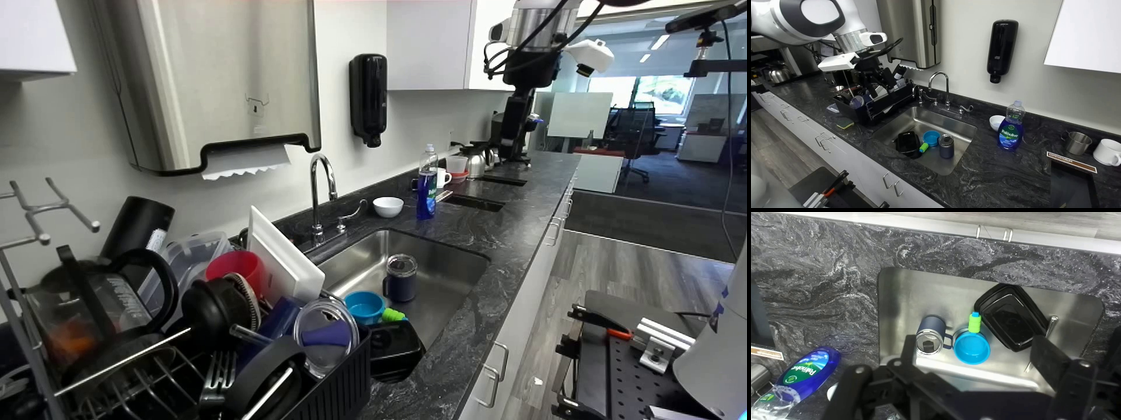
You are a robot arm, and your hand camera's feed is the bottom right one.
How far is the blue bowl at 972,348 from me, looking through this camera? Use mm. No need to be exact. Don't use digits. seven hundred twenty-seven millimetres
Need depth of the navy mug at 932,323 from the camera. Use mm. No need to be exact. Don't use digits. six hundred sixty-one millimetres
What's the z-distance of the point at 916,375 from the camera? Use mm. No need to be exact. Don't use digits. one hundred millimetres
